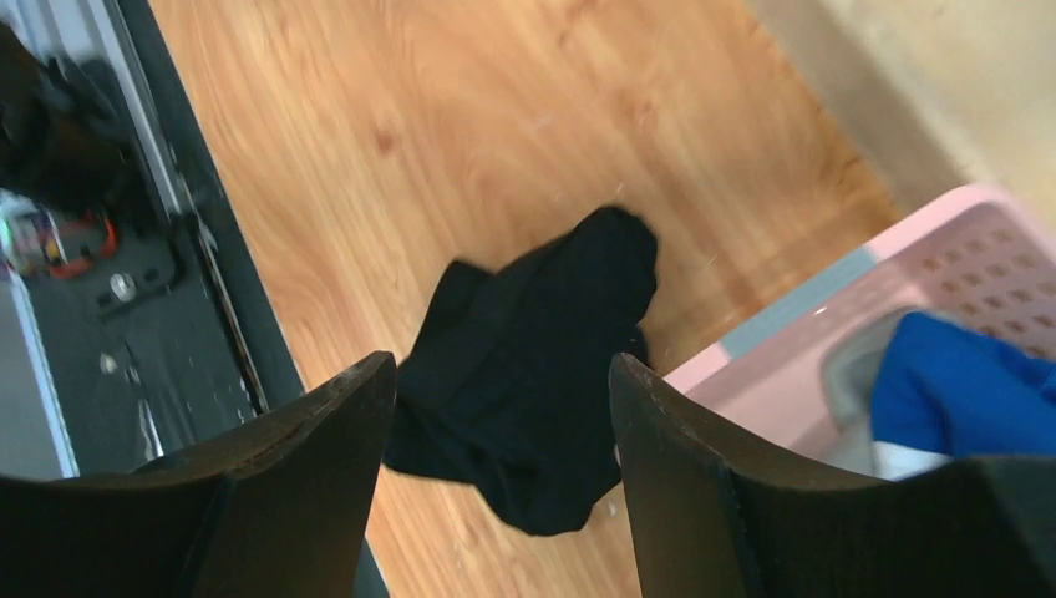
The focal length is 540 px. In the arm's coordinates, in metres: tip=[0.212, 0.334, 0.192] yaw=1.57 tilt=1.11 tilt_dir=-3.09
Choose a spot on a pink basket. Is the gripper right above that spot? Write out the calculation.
Pink basket: pixel (961, 261)
Going straight down, the gripper lands at: (536, 393)
Offset right in the picture ≈ 0.216 m
Offset up in the picture ≈ 0.066 m
Picture right, in the arm's axes = (cos(yaw), sin(yaw)) = (cos(1.57), sin(1.57)) = (0.001, 1.000)
Picture up, in the arm's axes = (-sin(yaw), cos(yaw)) = (-1.000, 0.001)
Move = offset right × picture right + offset up × picture up = 0.216 × (0.001, 1.000) + 0.066 × (-1.000, 0.001) = (-0.066, 0.216) m
Goal = tip + move = (0.212, 0.334) + (-0.066, 0.216) = (0.146, 0.550) m
Distance to move = √((-0.066)² + 0.216²) = 0.226 m
Lined up (within 0.02 m)? 0.226 ≥ 0.02, so no
